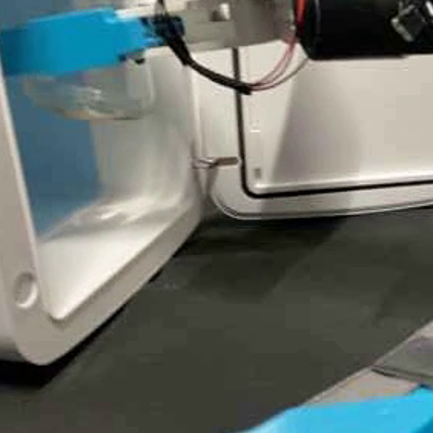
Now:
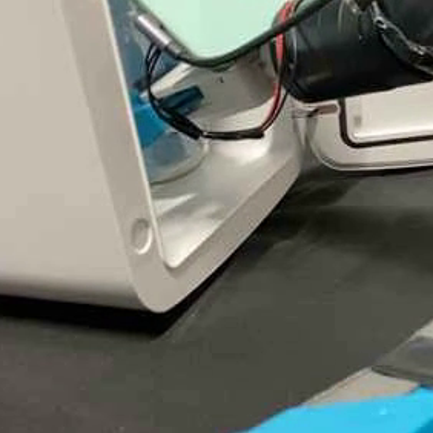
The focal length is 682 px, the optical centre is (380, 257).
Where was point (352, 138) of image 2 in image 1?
[252, 190]
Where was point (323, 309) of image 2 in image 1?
[210, 360]
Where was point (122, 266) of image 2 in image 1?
[1, 318]
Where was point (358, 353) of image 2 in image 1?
[241, 404]
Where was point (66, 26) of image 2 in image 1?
out of view
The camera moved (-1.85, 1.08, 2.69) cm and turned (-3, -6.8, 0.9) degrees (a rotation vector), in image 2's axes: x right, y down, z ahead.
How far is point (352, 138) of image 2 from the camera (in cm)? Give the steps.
Match in image 1: (252, 190)
Lens distortion: small
Without the rotation = (252, 190) rotated by (3, 6.8, -0.9) degrees = (333, 156)
Parallax in x = 333 − 352 = -19 px
Pixels from centre = 333 − 380 = -47 px
Depth = (focal length × move right − pixels from centre × move ahead) ÷ parallax = (682 × (-1.85) − (-47) × 2.69) ÷ (-19) = (-1261.7 − (-126.43)) ÷ (-19) = -1135.27 ÷ (-19) = 59.8 cm
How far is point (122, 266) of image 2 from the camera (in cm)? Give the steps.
Match in image 1: (1, 318)
Lens distortion: too large to triangulate
Depth by eye ≈ 36.3 cm
